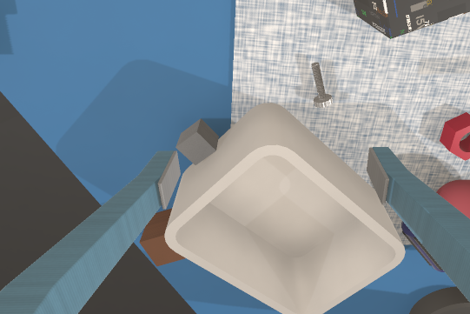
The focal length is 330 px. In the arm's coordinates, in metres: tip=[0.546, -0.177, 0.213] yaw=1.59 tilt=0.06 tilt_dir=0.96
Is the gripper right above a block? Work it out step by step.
Block: pixel (157, 240)
Spot straight below the gripper: (264, 67)
Error right in the image ≈ -0.094 m
Error up in the image ≈ -0.138 m
Image right, in the arm's axes = (cos(yaw), sin(yaw)) = (cos(1.59), sin(1.59)) = (-0.019, 1.000)
Image up, in the arm's axes = (-sin(yaw), cos(yaw)) = (-1.000, -0.019)
Move = error right × image right + error up × image up = -0.094 × (-0.019, 1.000) + (-0.138) × (-1.000, -0.019) = (0.140, -0.091) m
Goal = tip + move = (0.546, -0.177) + (0.140, -0.091) = (0.686, -0.268) m
Length of the move = √(0.140² + (-0.091)²) = 0.167 m
Lined up (within 0.02 m)? 0.167 ≥ 0.02, so no
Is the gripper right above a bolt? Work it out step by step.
Bolt: pixel (319, 83)
Spot straight below the gripper: (264, 67)
Error right in the image ≈ 0.040 m
Error up in the image ≈ -0.010 m
Image right, in the arm's axes = (cos(yaw), sin(yaw)) = (cos(1.59), sin(1.59)) = (-0.019, 1.000)
Image up, in the arm's axes = (-sin(yaw), cos(yaw)) = (-1.000, -0.019)
Move = error right × image right + error up × image up = 0.040 × (-0.019, 1.000) + (-0.010) × (-1.000, -0.019) = (0.009, 0.040) m
Goal = tip + move = (0.546, -0.177) + (0.009, 0.040) = (0.555, -0.137) m
Length of the move = √(0.009² + 0.040²) = 0.041 m
Lined up (within 0.02 m)? 0.041 ≥ 0.02, so no
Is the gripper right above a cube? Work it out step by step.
Cube: pixel (197, 142)
Spot straight below the gripper: (264, 67)
Error right in the image ≈ -0.052 m
Error up in the image ≈ -0.050 m
Image right, in the arm's axes = (cos(yaw), sin(yaw)) = (cos(1.59), sin(1.59)) = (-0.019, 1.000)
Image up, in the arm's axes = (-sin(yaw), cos(yaw)) = (-1.000, -0.019)
Move = error right × image right + error up × image up = -0.052 × (-0.019, 1.000) + (-0.050) × (-1.000, -0.019) = (0.051, -0.051) m
Goal = tip + move = (0.546, -0.177) + (0.051, -0.051) = (0.597, -0.228) m
Length of the move = √(0.051² + (-0.051)²) = 0.072 m
Lined up (within 0.02 m)? 0.072 ≥ 0.02, so no
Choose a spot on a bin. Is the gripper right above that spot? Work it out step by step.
Bin: pixel (282, 217)
Spot straight below the gripper: (264, 67)
Error right in the image ≈ 0.013 m
Error up in the image ≈ -0.146 m
Image right, in the arm's axes = (cos(yaw), sin(yaw)) = (cos(1.59), sin(1.59)) = (-0.019, 1.000)
Image up, in the arm's axes = (-sin(yaw), cos(yaw)) = (-1.000, -0.019)
Move = error right × image right + error up × image up = 0.013 × (-0.019, 1.000) + (-0.146) × (-1.000, -0.019) = (0.146, 0.016) m
Goal = tip + move = (0.546, -0.177) + (0.146, 0.016) = (0.692, -0.161) m
Length of the move = √(0.146² + 0.016²) = 0.147 m
Lined up (within 0.02 m)? 0.147 ≥ 0.02, so no
